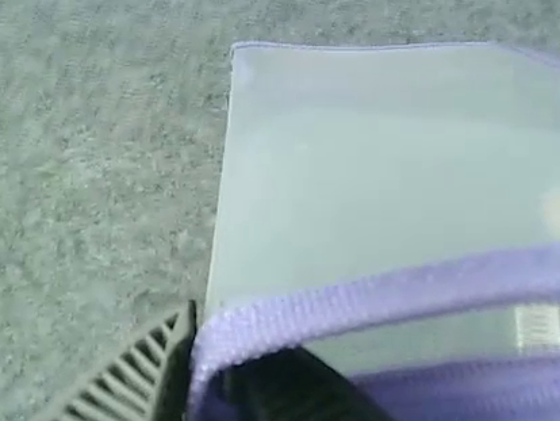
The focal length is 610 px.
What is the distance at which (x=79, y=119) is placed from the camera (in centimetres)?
28.5

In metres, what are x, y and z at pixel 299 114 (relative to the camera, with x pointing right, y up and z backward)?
(0.008, 0.041, -0.261)

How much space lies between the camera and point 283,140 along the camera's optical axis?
25.5 cm

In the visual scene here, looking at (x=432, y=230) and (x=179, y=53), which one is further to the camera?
(x=179, y=53)

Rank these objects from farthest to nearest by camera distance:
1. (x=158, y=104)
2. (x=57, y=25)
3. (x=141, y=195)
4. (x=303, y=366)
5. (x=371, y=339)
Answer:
(x=57, y=25) > (x=158, y=104) > (x=141, y=195) > (x=371, y=339) > (x=303, y=366)

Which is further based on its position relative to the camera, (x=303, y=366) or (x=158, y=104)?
(x=158, y=104)

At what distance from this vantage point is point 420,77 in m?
0.271

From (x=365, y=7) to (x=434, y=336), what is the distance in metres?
0.177

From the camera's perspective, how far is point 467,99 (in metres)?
0.263

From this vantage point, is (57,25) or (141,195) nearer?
(141,195)

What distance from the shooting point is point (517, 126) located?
25.5 centimetres

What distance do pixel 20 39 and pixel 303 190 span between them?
17.7cm

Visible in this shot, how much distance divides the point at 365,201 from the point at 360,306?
0.430ft

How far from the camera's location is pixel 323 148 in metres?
0.250

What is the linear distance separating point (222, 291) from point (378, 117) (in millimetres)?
97

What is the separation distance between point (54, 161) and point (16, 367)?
9.4 cm

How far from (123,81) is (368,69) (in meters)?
0.117

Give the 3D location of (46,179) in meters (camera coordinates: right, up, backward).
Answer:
(-0.105, 0.014, -0.270)

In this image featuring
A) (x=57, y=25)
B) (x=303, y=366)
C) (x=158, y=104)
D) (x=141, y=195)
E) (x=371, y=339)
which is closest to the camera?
(x=303, y=366)

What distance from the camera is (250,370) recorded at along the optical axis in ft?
0.368

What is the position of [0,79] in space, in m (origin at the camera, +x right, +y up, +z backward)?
(-0.138, 0.065, -0.297)

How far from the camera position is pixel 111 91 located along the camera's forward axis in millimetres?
292

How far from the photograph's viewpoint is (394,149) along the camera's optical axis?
0.811 feet
